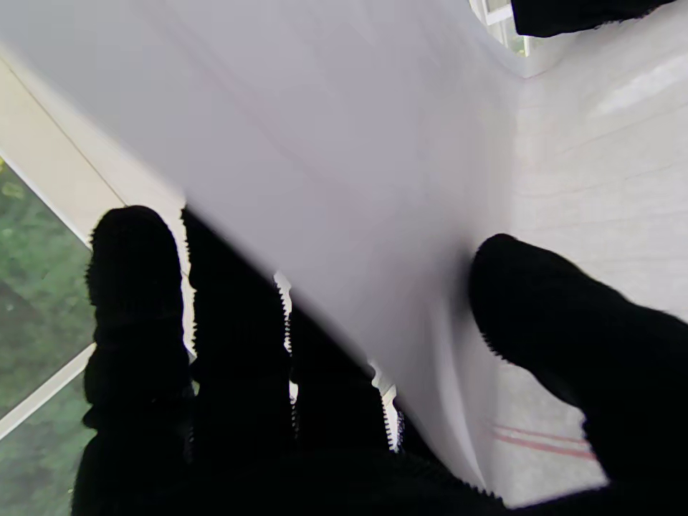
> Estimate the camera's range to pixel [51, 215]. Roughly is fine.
0.30 meters.
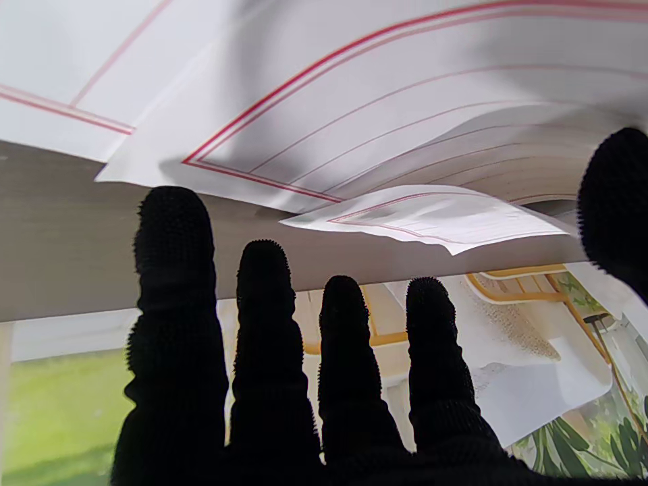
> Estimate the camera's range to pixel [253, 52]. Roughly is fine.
0.07 meters.
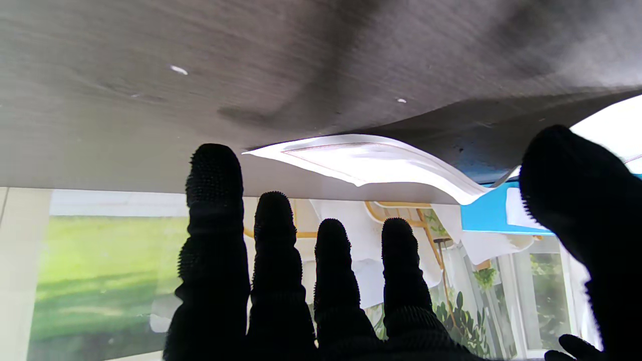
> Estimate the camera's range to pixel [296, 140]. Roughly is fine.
0.14 meters.
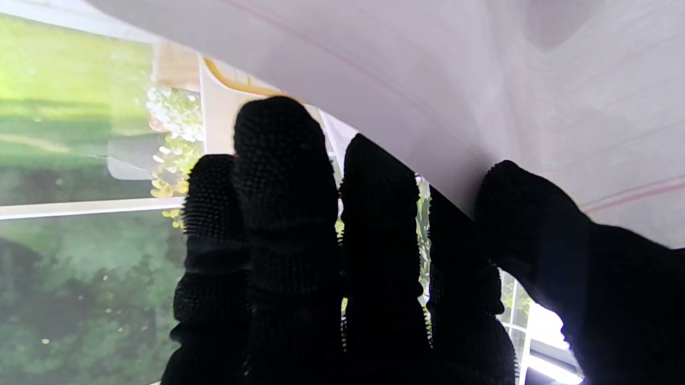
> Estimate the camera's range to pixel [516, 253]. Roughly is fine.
0.07 meters.
